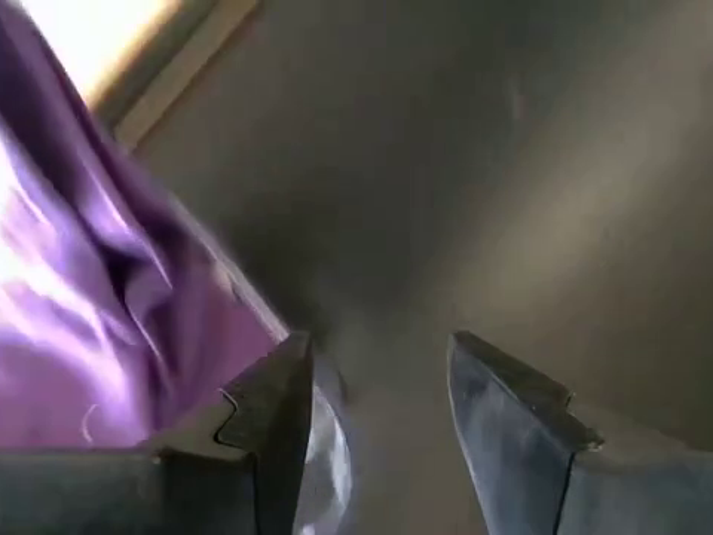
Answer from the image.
[INFO] pixel (557, 299) camera distance (cm): 26
[INFO] the purple towel at (103, 342) depth (cm): 18
[INFO] depth at pixel (398, 225) (cm): 27
[INFO] point-to-point distance the purple towel at (103, 342)–pixel (452, 320) (cm): 17
[INFO] more remote of pixel (92, 308) and pixel (568, 370): pixel (568, 370)
[INFO] pixel (459, 116) camera range (cm): 27
[INFO] lens-to-pixel (452, 320) distance (cm): 26
